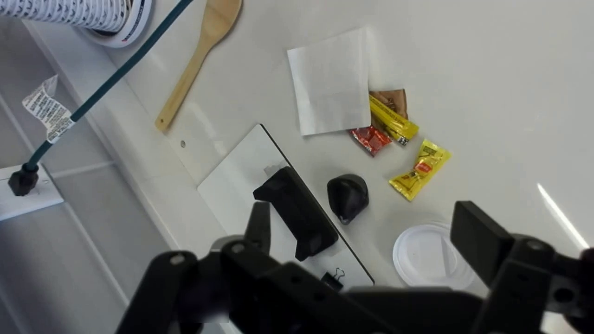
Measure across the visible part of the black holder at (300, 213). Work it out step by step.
Physical size ≈ 13.4 cm
Opposite edges: (270, 177), (321, 251)
Apparent size = √((321 − 270)² + (251 − 177)²) = 90 px
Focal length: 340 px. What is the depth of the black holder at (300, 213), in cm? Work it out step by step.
Depth = focal length × physical size / apparent size = 340 × 13.4 / 90 = 50.6 cm
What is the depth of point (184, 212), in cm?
58.5
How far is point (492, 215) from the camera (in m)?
0.399
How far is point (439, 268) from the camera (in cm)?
42.7
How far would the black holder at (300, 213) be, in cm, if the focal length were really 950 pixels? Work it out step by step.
Depth = focal length × physical size / apparent size = 950 × 13.4 / 90 = 141.4 cm
